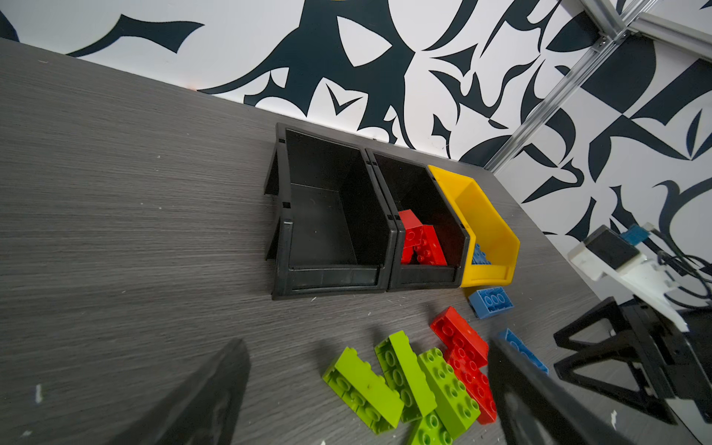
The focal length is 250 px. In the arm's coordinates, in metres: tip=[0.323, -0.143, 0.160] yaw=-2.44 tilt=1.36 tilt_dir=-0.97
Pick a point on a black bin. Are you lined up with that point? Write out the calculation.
Black bin: pixel (332, 244)
Where the gripper would land if lowered straight down: (273, 440)
Error right in the image: about 0.025 m
Error up in the image: about 0.183 m
Image right, in the arm's axes = (cos(yaw), sin(yaw)) = (cos(-2.44), sin(-2.44)) = (-0.764, -0.645)
Image up, in the arm's axes = (-sin(yaw), cos(yaw)) = (0.645, -0.764)
Move = error right * image right + error up * image up = 0.025 * (-0.764, -0.645) + 0.183 * (0.645, -0.764) = (0.099, -0.156) m
New position = tip + move = (0.323, -0.143) + (0.099, -0.156) = (0.422, -0.299) m
Distance to move = sqrt(0.099^2 + (-0.156)^2) = 0.185 m
Lined up (within 0.02 m)? 0.185 >= 0.02, so no
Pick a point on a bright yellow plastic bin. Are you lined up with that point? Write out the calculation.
Bright yellow plastic bin: pixel (488, 229)
Where the gripper would land if lowered straight down: (273, 440)
Error right in the image: about 0.279 m
Error up in the image: about 0.268 m
Image right, in the arm's axes = (cos(yaw), sin(yaw)) = (cos(-2.44), sin(-2.44)) = (-0.764, -0.645)
Image up, in the arm's axes = (-sin(yaw), cos(yaw)) = (0.645, -0.764)
Move = error right * image right + error up * image up = 0.279 * (-0.764, -0.645) + 0.268 * (0.645, -0.764) = (-0.040, -0.385) m
New position = tip + move = (0.323, -0.143) + (-0.040, -0.385) = (0.283, -0.528) m
Distance to move = sqrt((-0.040)^2 + (-0.385)^2) = 0.387 m
Lined up (within 0.02 m)? 0.387 >= 0.02, so no
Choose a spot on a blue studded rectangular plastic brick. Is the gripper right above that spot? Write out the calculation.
Blue studded rectangular plastic brick: pixel (490, 302)
Where the gripper would land if lowered straight down: (273, 440)
Error right in the image: about 0.260 m
Error up in the image: about 0.154 m
Image right, in the arm's axes = (cos(yaw), sin(yaw)) = (cos(-2.44), sin(-2.44)) = (-0.764, -0.645)
Image up, in the arm's axes = (-sin(yaw), cos(yaw)) = (0.645, -0.764)
Move = error right * image right + error up * image up = 0.260 * (-0.764, -0.645) + 0.154 * (0.645, -0.764) = (-0.099, -0.285) m
New position = tip + move = (0.323, -0.143) + (-0.099, -0.285) = (0.224, -0.428) m
Distance to move = sqrt((-0.099)^2 + (-0.285)^2) = 0.302 m
Lined up (within 0.02 m)? 0.302 >= 0.02, so no
